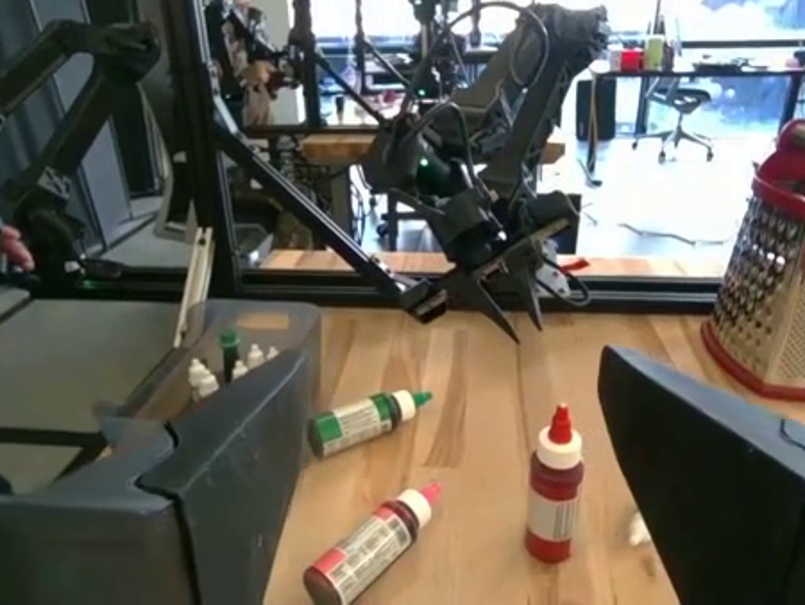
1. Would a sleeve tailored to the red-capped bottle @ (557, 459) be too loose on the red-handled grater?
No.
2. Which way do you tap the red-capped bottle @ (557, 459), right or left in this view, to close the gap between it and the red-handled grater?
Right.
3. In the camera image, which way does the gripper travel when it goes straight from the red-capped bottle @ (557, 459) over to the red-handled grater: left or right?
Right.
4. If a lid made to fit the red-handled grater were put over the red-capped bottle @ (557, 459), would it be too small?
No.
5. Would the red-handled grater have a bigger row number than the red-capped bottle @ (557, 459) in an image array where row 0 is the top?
No.
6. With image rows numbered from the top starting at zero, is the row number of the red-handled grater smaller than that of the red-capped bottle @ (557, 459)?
Yes.
